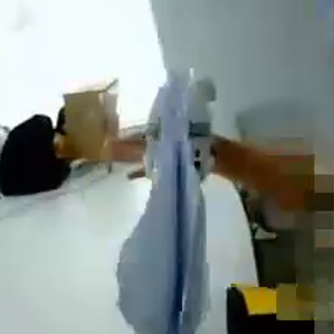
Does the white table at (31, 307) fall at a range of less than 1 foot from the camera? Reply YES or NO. NO
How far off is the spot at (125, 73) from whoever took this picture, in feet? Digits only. 8.1
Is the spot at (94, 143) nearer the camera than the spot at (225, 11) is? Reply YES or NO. YES
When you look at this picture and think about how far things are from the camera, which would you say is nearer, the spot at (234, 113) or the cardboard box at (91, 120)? cardboard box at (91, 120)
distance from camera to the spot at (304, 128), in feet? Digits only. 7.5
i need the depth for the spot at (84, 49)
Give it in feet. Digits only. 8.1
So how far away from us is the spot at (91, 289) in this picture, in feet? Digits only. 1.9
